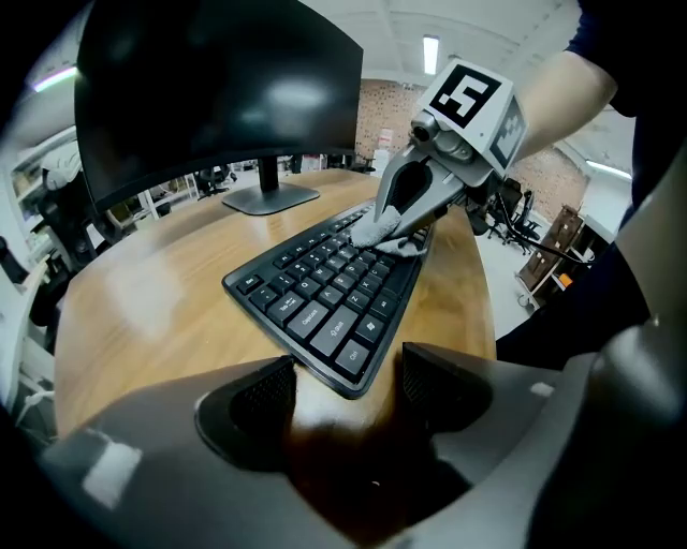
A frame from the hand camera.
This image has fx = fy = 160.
Q1. In terms of depth, which comes first from the camera: the point at (330, 344) or the point at (206, 270)? Answer in JSON.
A1. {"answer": "point at (330, 344)"}

Q2. Is the point at (227, 168) or the point at (312, 390) the nearer one? Answer in JSON.
A2. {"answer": "point at (312, 390)"}

Q3. Quick one: depth of the point at (443, 276), in cm? Answer in JSON.
A3. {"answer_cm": 19.5}

Q4. Which of these is closer to the viewer: the point at (436, 336) or the point at (245, 307)? Answer in JSON.
A4. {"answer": "point at (245, 307)"}

